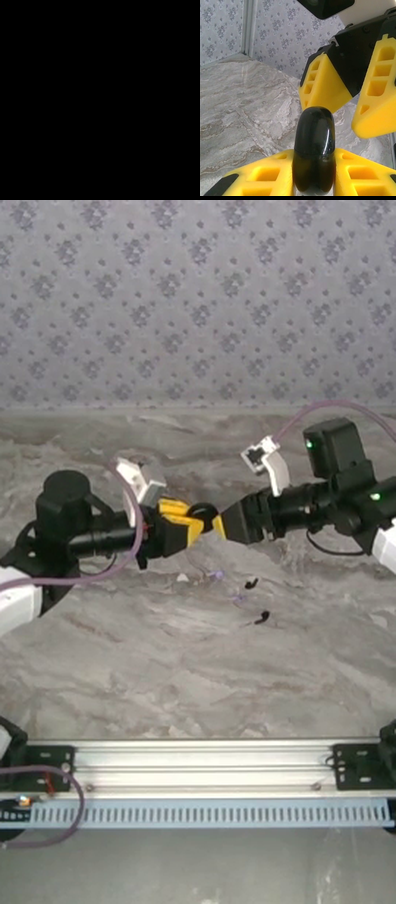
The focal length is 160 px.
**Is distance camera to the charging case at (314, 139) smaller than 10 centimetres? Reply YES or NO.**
YES

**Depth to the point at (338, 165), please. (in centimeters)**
7.0 centimetres

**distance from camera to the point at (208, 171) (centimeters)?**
32.6 centimetres

